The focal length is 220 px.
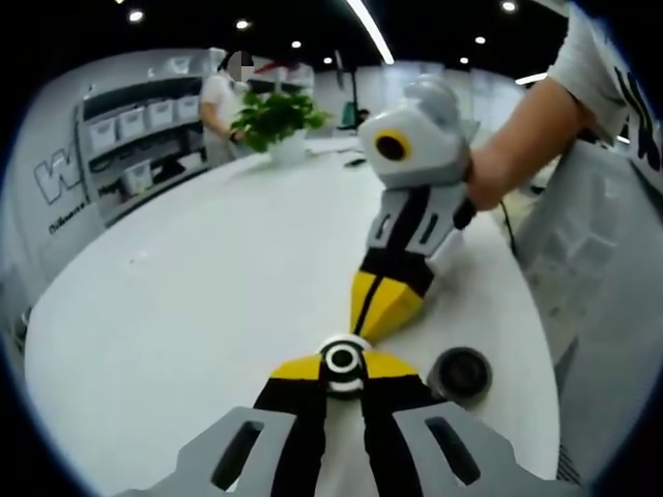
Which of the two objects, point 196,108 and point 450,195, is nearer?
point 450,195

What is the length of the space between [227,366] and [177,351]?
5.7 centimetres

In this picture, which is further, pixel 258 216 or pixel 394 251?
pixel 258 216

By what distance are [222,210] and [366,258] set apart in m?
0.369

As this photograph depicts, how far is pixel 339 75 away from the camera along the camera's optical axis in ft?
4.927

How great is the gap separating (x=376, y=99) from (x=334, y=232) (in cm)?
475.4

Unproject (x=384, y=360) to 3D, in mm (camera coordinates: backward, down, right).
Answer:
(-97, 52, 23)

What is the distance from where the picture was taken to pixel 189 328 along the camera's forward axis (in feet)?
0.532

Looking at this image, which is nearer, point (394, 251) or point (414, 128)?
point (414, 128)

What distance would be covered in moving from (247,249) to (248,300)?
10.0 centimetres

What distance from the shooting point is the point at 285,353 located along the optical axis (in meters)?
0.146

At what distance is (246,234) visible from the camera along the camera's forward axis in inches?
12.06

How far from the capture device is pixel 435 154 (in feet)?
0.417

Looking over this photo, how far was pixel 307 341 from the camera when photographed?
0.155 m

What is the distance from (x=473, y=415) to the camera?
0.293ft

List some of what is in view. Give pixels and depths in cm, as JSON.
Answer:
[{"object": "potted plant", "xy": [276, 117], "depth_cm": 61.8}]

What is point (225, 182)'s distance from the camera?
0.657 metres

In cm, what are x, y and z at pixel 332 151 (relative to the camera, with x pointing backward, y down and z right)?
(-90.7, -45.9, -2.4)
